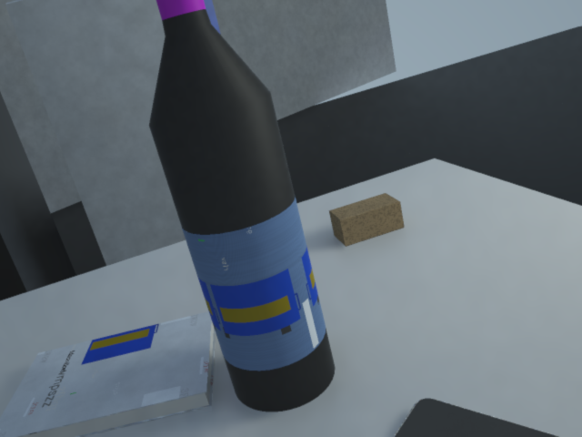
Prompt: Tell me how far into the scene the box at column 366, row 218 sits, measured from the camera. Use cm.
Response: 64.9 cm

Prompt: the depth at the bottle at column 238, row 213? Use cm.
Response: 34.9 cm

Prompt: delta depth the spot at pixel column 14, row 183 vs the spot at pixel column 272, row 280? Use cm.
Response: 114.3 cm

